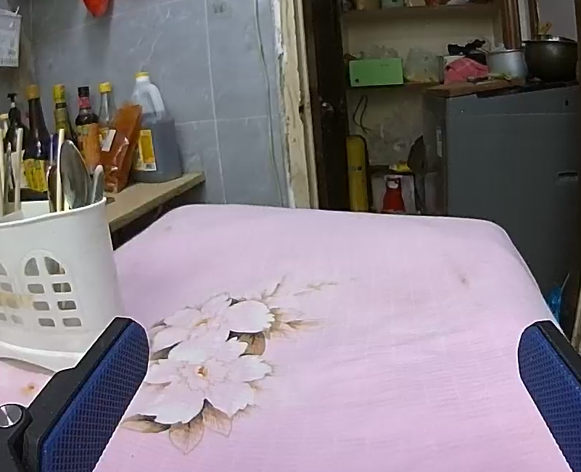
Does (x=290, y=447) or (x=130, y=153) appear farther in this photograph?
(x=130, y=153)

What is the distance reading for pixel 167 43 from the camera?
0.963 m

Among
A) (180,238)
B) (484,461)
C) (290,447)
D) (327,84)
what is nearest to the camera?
(484,461)

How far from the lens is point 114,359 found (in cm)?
9.6

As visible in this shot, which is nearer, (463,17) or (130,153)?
(130,153)

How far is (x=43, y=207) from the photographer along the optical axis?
35.1 centimetres

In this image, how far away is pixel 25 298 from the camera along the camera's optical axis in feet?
0.960

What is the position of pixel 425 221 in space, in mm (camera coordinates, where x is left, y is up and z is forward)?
(-172, 17, 555)

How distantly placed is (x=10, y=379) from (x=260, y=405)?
21.2cm

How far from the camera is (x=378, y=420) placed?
24.4 centimetres

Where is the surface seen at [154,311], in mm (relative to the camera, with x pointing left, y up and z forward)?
(128, -73, 406)

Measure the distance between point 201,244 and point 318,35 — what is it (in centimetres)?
137.7

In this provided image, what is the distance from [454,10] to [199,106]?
1.590m

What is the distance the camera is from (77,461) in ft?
0.246

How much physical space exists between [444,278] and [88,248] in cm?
30.7

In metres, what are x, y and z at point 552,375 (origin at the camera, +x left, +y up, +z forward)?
(-0.059, -0.034, 0.087)

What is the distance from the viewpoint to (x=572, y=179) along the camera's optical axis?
46.41 inches

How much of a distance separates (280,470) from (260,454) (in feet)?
0.057

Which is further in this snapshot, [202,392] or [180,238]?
[180,238]

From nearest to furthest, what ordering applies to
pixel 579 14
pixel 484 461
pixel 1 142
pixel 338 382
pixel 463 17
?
pixel 484 461 → pixel 338 382 → pixel 1 142 → pixel 579 14 → pixel 463 17

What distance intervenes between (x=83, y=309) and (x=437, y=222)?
423mm

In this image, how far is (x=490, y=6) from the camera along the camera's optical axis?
5.989 ft

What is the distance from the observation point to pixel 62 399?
0.261ft
